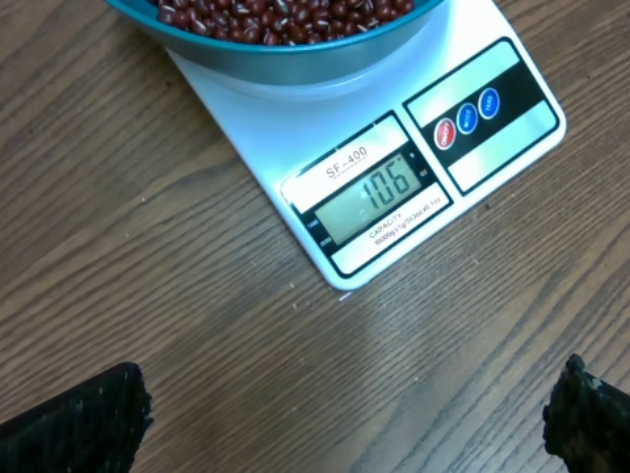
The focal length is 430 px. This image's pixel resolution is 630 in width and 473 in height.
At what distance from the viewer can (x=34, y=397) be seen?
219 mm

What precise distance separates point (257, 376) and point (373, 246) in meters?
0.09

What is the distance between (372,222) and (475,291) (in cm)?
6.9

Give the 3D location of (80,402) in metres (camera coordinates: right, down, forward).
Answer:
(-0.041, 0.029, 0.079)

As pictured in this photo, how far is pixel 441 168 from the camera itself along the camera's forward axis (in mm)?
209

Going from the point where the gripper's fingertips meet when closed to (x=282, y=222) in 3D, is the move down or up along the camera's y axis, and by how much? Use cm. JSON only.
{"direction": "up", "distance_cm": 4.1}

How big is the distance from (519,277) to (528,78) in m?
0.10

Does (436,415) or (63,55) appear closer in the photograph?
(436,415)

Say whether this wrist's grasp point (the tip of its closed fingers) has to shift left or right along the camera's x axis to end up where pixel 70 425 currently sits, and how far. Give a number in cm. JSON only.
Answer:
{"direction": "left", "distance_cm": 5.0}

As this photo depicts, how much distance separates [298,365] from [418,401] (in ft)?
0.21

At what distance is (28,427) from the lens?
0.227 ft

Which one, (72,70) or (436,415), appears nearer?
(436,415)

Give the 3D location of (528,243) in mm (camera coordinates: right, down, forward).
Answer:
(116, 4, 221)

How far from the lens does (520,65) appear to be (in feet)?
0.69

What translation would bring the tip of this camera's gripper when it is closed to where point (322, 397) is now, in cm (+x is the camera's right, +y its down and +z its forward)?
(-0.5, 4.7, 12.1)

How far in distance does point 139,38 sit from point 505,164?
20.4 centimetres

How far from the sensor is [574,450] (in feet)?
0.28

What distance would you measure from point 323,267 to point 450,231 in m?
0.07

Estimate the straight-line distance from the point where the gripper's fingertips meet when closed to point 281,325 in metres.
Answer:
0.13

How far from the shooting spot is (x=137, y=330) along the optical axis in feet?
0.72

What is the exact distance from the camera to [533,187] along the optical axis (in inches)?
8.83

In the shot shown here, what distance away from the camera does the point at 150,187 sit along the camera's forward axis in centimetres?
22.8

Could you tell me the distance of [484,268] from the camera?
0.22 meters

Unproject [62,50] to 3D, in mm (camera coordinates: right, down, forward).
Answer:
(-131, -97, 236)
